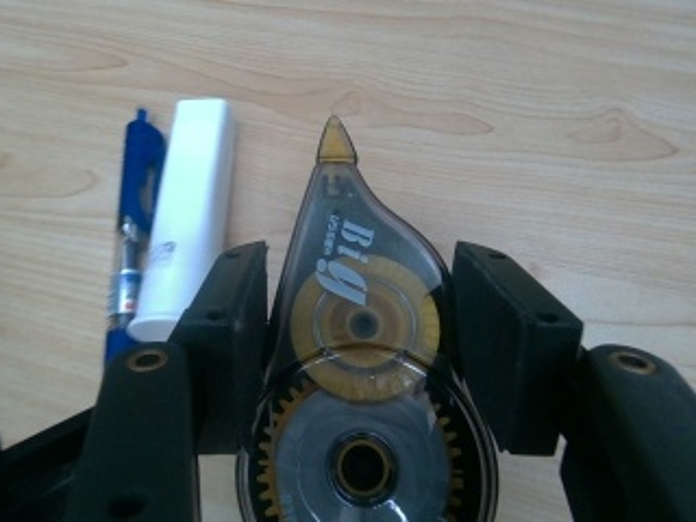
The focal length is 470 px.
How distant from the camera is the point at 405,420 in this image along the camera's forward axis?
0.275 feet

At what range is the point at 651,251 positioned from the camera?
0.166 metres

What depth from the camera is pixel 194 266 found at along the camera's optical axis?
0.137m

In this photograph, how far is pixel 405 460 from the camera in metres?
0.083

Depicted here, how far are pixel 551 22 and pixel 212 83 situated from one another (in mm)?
152

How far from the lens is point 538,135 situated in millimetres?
187

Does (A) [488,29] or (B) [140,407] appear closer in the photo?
(B) [140,407]

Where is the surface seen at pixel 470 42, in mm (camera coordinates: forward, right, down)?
(210, 53, -96)

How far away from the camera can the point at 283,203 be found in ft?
0.570

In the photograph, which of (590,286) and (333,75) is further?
(333,75)

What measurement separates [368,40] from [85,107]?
127 mm

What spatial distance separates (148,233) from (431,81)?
0.129 metres

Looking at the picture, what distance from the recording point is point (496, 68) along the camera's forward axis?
0.203 meters

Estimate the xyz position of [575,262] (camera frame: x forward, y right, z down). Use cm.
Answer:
(16.4, 7.6, 0.0)

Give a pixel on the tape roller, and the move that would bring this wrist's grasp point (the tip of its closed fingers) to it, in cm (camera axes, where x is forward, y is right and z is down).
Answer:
(359, 359), offset (-2.6, 0.2, 1.2)

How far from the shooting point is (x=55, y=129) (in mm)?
190

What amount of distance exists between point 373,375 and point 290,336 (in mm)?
17

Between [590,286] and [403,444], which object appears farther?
[590,286]
